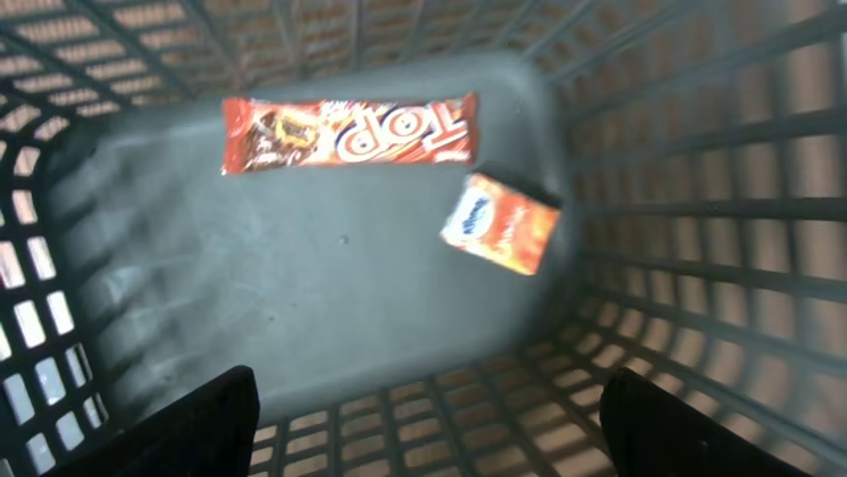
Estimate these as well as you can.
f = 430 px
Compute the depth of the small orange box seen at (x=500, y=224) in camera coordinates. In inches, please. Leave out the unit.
12.2
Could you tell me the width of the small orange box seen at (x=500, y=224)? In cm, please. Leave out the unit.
7.2
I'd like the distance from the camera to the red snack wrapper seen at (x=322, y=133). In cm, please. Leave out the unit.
29.3
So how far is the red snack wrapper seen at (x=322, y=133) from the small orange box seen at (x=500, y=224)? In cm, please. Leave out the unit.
14.0
